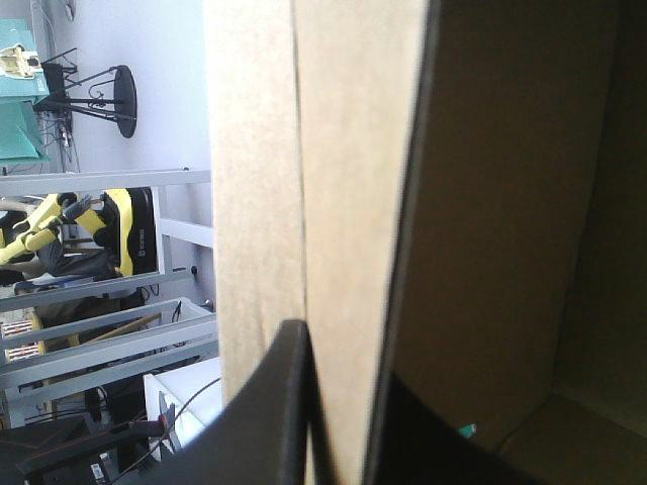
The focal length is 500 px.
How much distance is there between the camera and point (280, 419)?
0.074m

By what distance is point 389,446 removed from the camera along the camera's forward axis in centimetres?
6.6

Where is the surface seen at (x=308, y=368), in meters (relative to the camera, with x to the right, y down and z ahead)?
(-0.002, 0.028, 0.093)

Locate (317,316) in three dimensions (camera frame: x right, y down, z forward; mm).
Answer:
(0, 18, 89)

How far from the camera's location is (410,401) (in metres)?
0.080

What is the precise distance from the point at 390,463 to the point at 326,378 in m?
0.027

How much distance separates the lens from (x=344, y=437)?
77mm

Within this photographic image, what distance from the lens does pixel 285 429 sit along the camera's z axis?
0.232ft

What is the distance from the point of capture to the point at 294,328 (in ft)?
0.339

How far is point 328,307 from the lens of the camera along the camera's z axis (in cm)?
8.5

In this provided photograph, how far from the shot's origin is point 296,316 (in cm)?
10.2

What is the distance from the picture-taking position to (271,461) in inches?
2.46

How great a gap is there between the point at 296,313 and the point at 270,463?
0.042 metres

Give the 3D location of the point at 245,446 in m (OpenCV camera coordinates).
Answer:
(-0.010, 0.030, 0.067)
